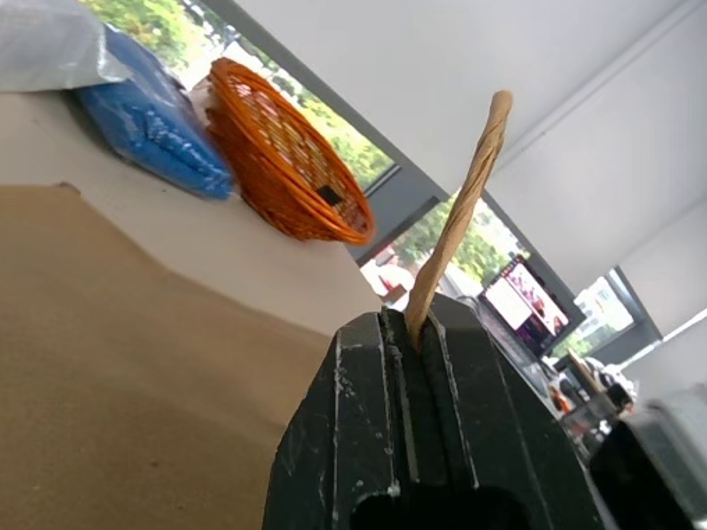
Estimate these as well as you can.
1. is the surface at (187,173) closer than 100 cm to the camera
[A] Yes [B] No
[A]
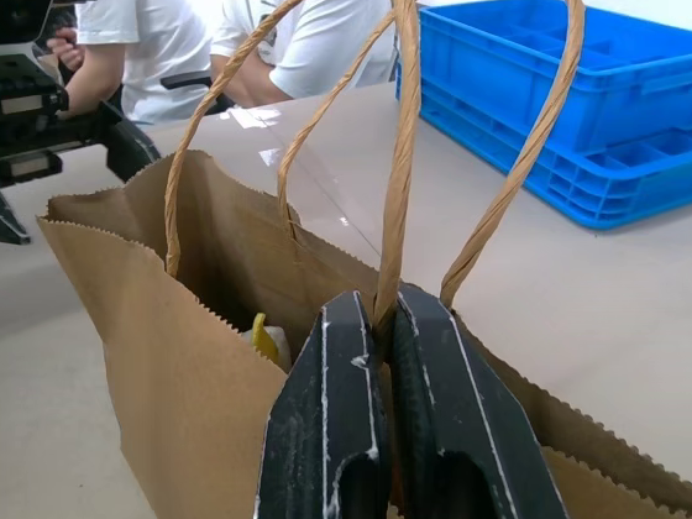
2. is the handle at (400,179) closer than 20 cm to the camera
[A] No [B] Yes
[B]
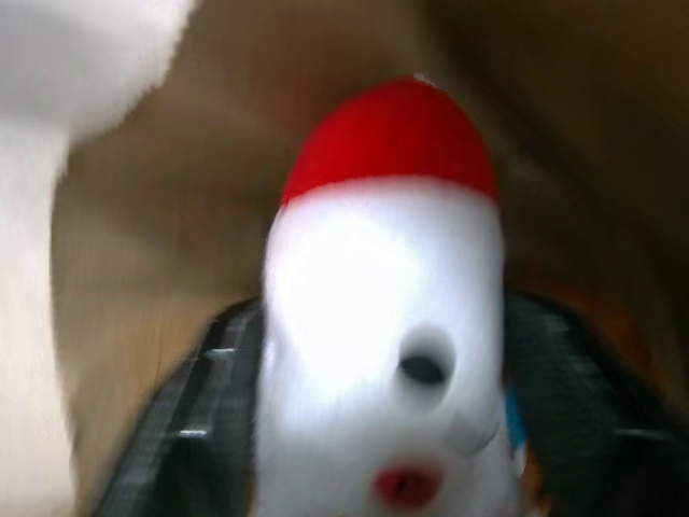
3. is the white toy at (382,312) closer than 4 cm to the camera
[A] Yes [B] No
[B]
